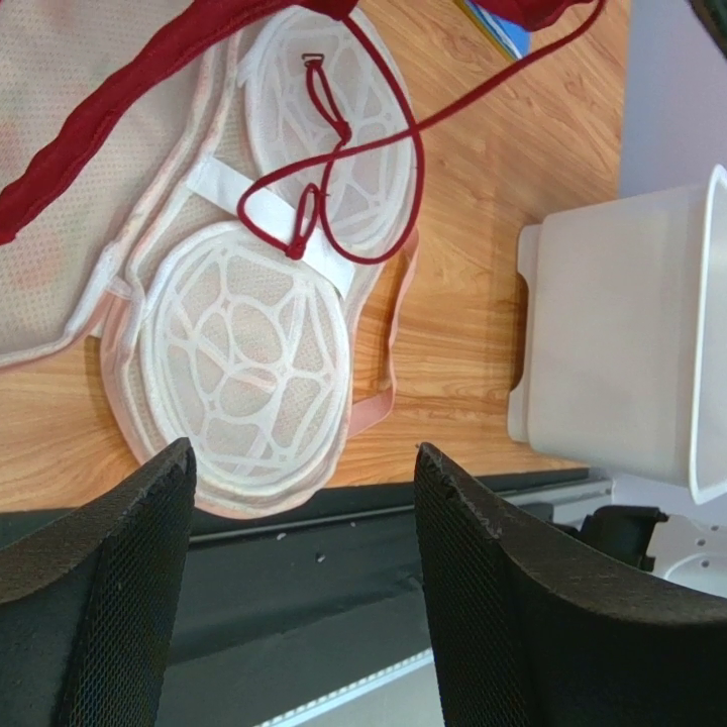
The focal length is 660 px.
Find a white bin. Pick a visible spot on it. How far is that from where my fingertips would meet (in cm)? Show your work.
Where the fingertips would meet: at (303, 454), depth ≈ 14.9 cm
White bin: at (649, 269), depth ≈ 53.6 cm
Forward = object depth - fingertip depth = 53.6 - 14.9 = 38.7 cm
Right of the fingertips ≈ 28.3 cm
Down from the fingertips ≈ -10.2 cm
Distance = √(forward² + right² + down²) = √(38.7² + 28.3² + (-10.2)²) = 49.0 cm
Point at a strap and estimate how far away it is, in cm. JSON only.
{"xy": [372, 410], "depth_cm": 47.9}
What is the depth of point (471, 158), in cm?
56.6
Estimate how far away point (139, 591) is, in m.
0.100
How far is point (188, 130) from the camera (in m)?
0.339
